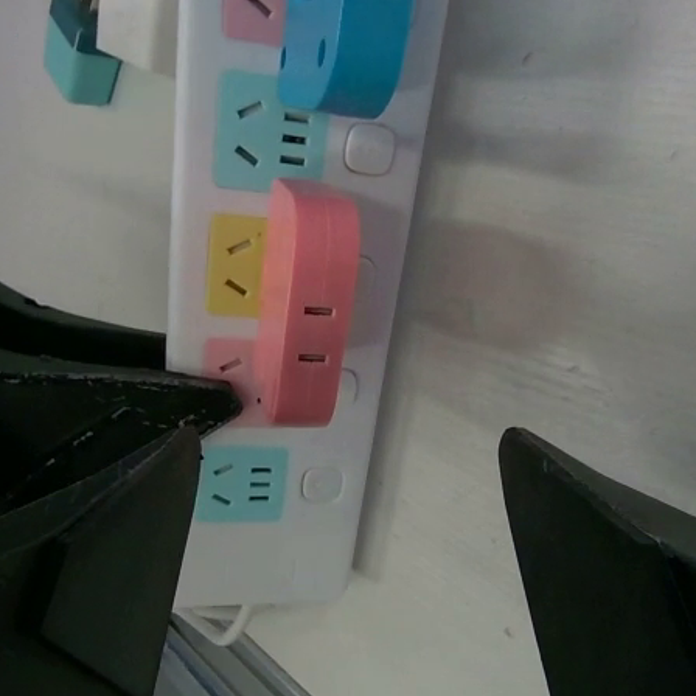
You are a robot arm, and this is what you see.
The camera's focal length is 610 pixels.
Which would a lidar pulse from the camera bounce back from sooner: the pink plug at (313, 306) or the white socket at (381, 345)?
The pink plug

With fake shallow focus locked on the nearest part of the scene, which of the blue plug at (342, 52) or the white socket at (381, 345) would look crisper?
The blue plug

